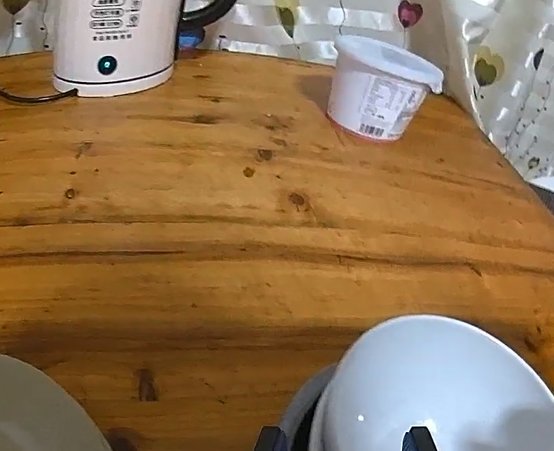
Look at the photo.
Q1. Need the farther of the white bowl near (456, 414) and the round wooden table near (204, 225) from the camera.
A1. round wooden table

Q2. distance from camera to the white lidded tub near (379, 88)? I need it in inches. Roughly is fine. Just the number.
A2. 16

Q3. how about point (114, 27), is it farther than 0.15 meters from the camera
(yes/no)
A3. Yes.

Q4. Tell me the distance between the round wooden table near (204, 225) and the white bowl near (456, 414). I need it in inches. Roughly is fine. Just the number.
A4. 8

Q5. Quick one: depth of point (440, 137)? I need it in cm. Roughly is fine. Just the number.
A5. 51

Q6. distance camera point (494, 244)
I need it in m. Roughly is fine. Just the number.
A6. 0.36

